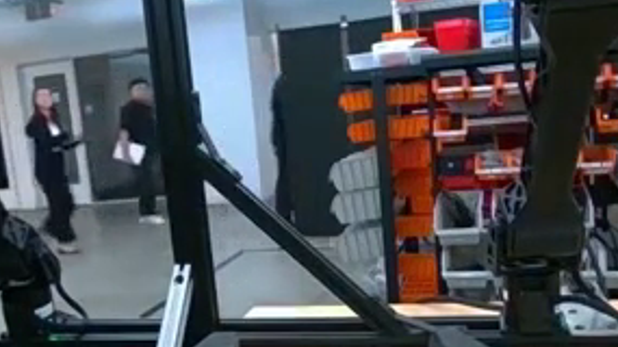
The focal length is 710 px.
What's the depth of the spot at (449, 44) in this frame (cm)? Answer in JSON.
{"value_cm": 240.9}
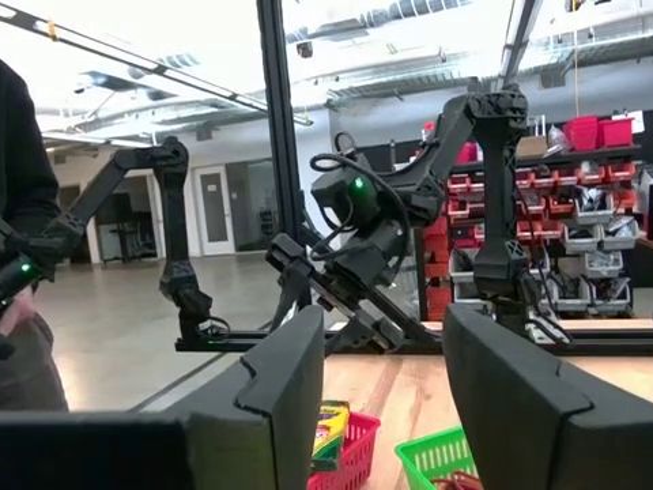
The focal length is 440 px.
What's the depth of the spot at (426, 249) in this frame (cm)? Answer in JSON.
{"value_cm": 275.9}
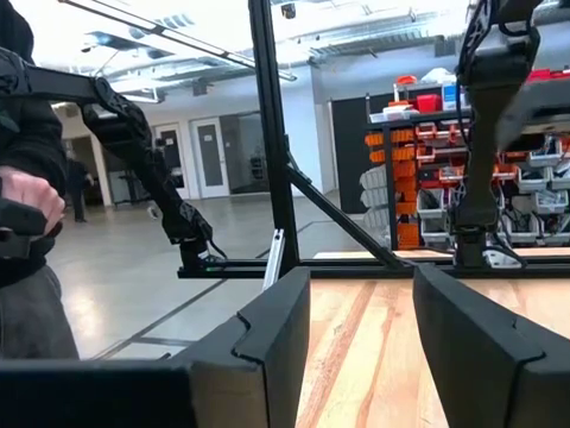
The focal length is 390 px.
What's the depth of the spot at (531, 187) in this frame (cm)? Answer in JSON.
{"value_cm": 192.7}
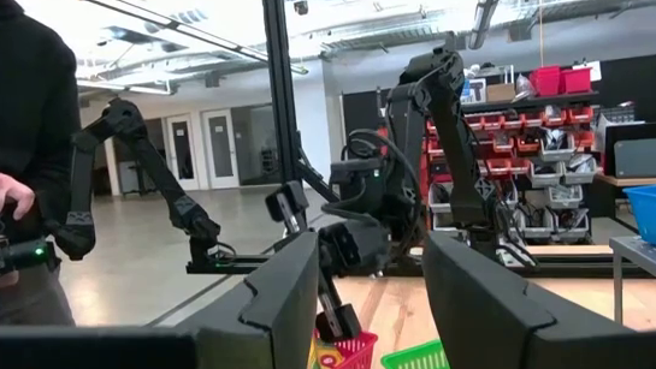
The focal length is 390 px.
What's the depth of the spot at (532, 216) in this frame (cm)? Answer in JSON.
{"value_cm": 217.7}
